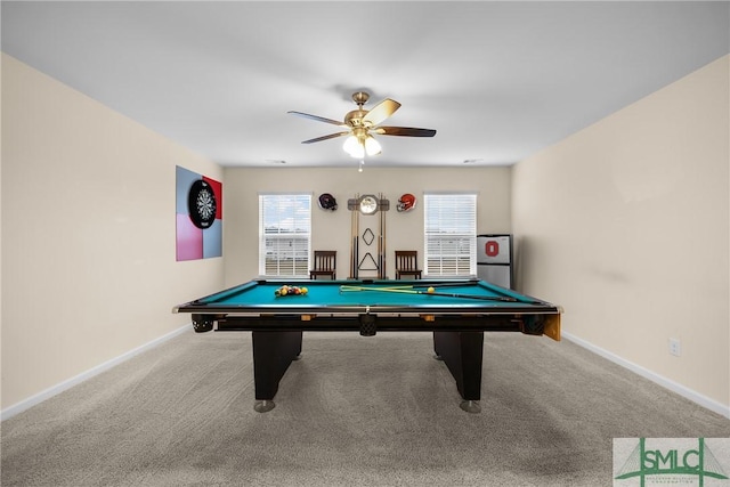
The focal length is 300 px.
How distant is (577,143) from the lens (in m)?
3.57

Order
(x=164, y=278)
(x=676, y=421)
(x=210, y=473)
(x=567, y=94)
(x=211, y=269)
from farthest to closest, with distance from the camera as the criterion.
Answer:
1. (x=211, y=269)
2. (x=164, y=278)
3. (x=567, y=94)
4. (x=676, y=421)
5. (x=210, y=473)

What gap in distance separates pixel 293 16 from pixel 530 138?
325 cm

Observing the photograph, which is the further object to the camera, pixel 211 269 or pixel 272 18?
pixel 211 269

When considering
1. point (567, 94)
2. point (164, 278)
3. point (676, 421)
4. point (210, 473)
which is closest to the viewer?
point (210, 473)

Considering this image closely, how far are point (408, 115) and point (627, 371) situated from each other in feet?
10.5

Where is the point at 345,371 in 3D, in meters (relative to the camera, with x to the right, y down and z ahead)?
(-0.19, 1.19, 2.80)

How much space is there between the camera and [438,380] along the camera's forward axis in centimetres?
259

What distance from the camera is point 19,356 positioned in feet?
7.04

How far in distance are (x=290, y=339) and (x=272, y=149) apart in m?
2.72

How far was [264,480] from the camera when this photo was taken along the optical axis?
152 cm

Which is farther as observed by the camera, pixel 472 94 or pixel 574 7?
pixel 472 94

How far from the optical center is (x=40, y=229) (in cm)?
228

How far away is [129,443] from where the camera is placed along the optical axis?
5.90ft

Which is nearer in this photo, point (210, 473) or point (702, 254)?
point (210, 473)

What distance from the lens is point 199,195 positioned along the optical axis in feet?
14.4

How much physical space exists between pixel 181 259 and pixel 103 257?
1.18m

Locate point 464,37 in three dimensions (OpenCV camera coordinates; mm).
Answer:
(626, -1295, 1888)

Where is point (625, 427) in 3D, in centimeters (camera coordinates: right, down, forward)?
(168, 118, 194)

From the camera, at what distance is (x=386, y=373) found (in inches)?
108

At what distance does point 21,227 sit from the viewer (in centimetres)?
215

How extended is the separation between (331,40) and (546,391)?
3018mm

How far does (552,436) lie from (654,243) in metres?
1.98
